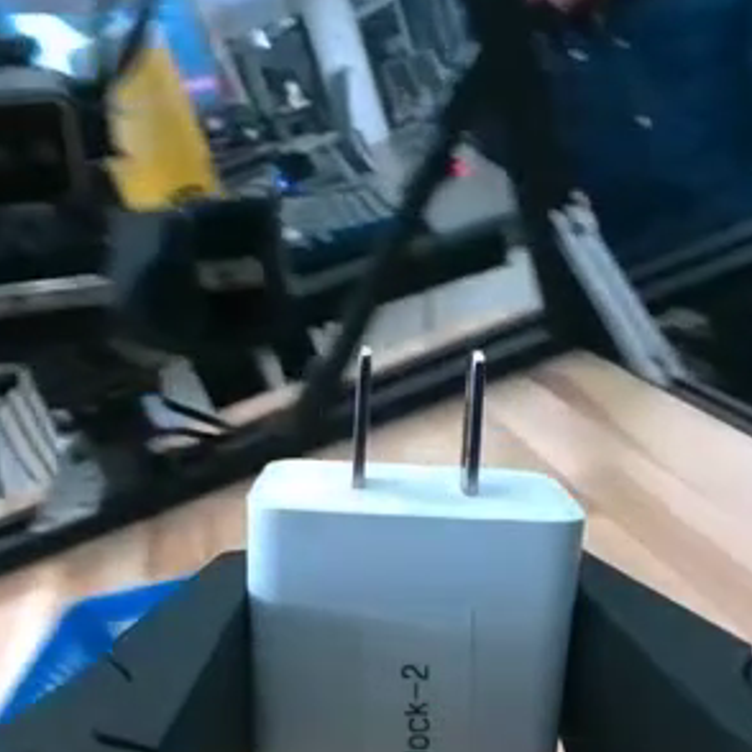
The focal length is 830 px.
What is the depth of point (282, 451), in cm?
62.8
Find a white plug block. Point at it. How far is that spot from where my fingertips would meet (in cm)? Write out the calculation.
Where the fingertips would meet: pixel (406, 580), depth ≈ 11.0 cm
White plug block: pixel (415, 658), depth ≈ 8.4 cm
Forward = object depth - fingertip depth = 8.4 - 11.0 = -2.6 cm
Right of the fingertips ≈ -0.1 cm
Down from the fingertips ≈ 0.3 cm
Total distance = sqrt(forward^2 + right^2 + down^2) = sqrt((-2.6)^2 + (-0.1)^2 + 0.3^2) = 2.6 cm
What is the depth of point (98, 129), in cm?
33.6
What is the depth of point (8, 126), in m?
0.31
